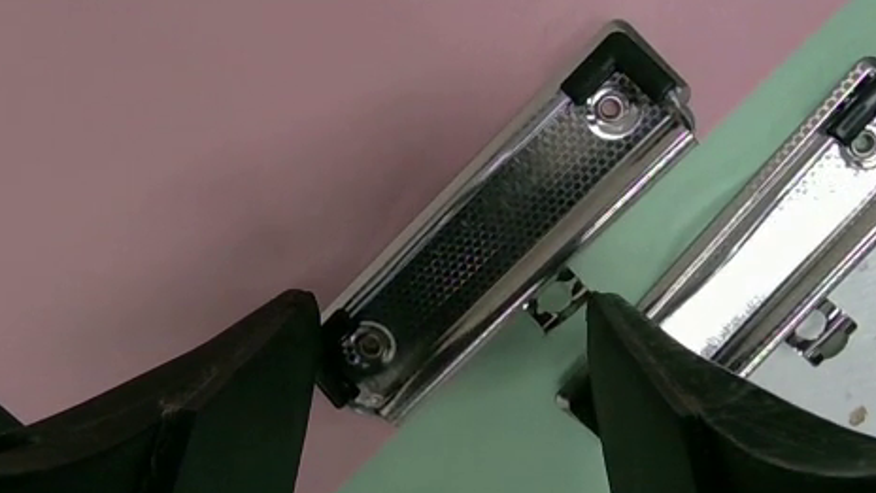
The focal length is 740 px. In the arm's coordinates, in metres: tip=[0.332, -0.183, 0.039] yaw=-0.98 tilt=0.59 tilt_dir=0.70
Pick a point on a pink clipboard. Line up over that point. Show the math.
Pink clipboard: at (202, 16)
Spot straight below the gripper: (455, 288)
Gap right in the image ≈ -0.051 m
Gap up in the image ≈ 0.057 m
Image right, in the arm's axes = (cos(yaw), sin(yaw)) = (cos(-0.98), sin(-0.98)) = (0.557, -0.830)
Image up, in the arm's axes = (-sin(yaw), cos(yaw)) = (0.830, 0.557)
Move = gap right · image right + gap up · image up = -0.051 · (0.557, -0.830) + 0.057 · (0.830, 0.557) = (0.019, 0.074) m
Target = tip + move = (0.332, -0.183) + (0.019, 0.074) = (0.351, -0.109) m
Distance to move = √(0.019² + 0.074²) = 0.076 m
Already lined up (within 0.02 m)? 0.076 ≥ 0.02, so no
